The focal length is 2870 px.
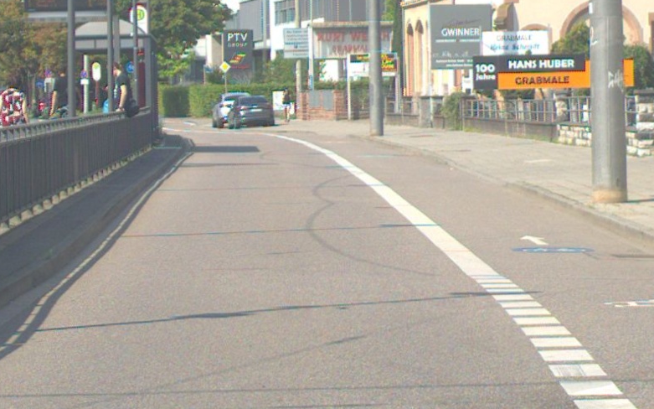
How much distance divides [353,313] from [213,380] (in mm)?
3905

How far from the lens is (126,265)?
23.7 m

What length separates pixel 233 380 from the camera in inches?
561

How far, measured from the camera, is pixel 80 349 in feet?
53.1

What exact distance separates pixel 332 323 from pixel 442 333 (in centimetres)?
98

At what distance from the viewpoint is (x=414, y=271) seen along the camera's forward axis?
75.7ft

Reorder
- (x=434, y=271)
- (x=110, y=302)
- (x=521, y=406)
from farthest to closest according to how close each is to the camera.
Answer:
(x=434, y=271) > (x=110, y=302) > (x=521, y=406)

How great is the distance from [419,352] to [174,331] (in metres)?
2.22

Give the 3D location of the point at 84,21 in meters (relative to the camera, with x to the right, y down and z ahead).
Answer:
(-4.46, -3.35, 52.76)

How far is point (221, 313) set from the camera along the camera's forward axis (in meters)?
18.5

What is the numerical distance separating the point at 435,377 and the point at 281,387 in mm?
839

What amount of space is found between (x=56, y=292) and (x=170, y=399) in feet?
23.5

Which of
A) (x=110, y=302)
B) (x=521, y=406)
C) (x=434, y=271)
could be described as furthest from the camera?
(x=434, y=271)

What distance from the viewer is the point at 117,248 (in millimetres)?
26457

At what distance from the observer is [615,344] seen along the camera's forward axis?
15.6 metres

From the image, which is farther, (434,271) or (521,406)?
(434,271)

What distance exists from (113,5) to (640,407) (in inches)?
1589

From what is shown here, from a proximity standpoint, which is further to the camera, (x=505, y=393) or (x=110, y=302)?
(x=110, y=302)

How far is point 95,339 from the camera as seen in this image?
16723mm

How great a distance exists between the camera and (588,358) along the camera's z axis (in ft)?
49.3

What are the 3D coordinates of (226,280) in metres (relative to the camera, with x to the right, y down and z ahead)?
(-0.76, 0.56, 21.63)

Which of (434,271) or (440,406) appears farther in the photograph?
(434,271)

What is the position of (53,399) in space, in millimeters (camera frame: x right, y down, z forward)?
(-1293, 913, 13588)
